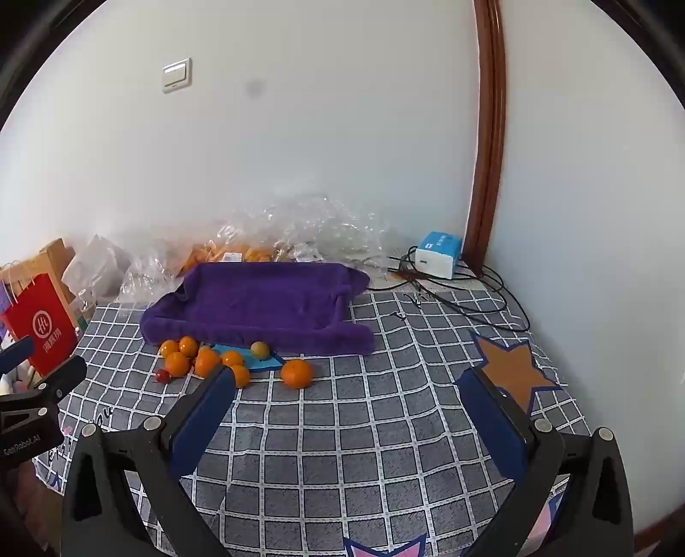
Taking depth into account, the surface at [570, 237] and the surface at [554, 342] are 21 centimetres apart.
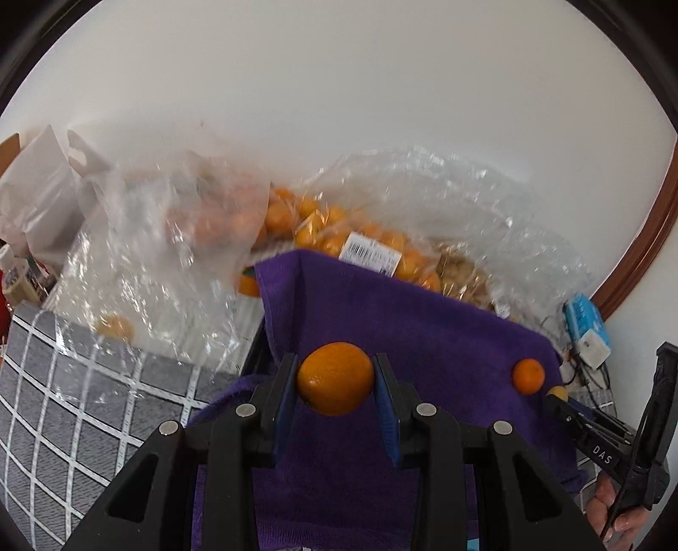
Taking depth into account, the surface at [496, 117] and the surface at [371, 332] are 31 centimetres apart.
